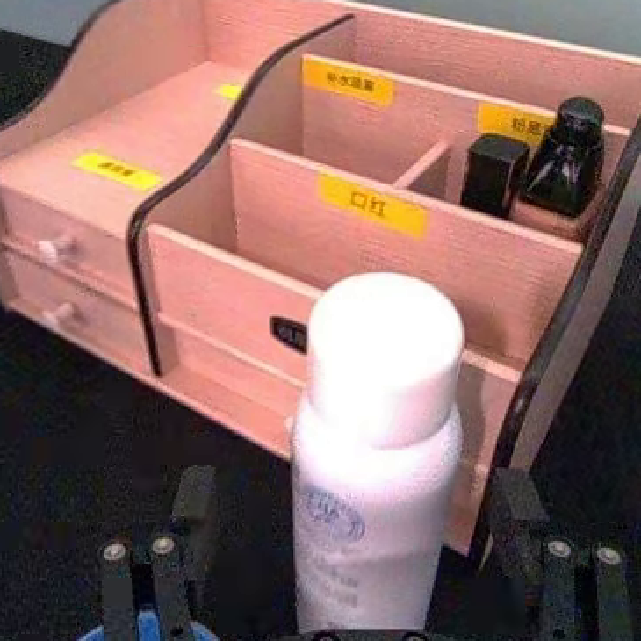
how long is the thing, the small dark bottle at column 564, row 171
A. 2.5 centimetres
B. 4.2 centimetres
B
